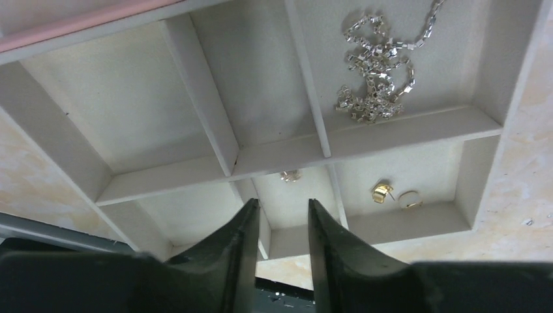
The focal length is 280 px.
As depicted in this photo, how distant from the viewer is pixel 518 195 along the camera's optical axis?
0.657 feet

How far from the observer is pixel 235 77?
136 millimetres

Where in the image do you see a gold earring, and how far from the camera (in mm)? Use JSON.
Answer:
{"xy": [383, 192], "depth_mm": 188}

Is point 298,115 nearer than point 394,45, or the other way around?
point 394,45

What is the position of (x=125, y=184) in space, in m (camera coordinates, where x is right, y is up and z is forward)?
(-0.091, -0.017, 0.163)

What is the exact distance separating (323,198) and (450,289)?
16.5 centimetres

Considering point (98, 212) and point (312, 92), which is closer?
point (312, 92)

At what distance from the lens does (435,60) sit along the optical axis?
0.438 ft

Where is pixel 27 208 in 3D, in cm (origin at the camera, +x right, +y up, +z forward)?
(-18.3, -3.8, 20.1)

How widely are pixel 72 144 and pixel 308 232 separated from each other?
0.137m

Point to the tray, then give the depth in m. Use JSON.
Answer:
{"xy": [203, 105], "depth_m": 0.121}

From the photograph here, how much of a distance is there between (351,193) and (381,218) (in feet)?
0.098

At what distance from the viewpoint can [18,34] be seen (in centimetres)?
11.9

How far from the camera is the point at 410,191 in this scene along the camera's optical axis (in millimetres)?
191

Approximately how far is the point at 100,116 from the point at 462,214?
22.7 centimetres

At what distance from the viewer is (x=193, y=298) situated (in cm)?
3.1

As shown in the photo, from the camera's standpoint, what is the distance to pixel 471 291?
0.030 m

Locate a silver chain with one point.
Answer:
(377, 72)

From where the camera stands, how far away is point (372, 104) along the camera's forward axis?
144mm

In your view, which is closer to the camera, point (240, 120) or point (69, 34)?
point (69, 34)
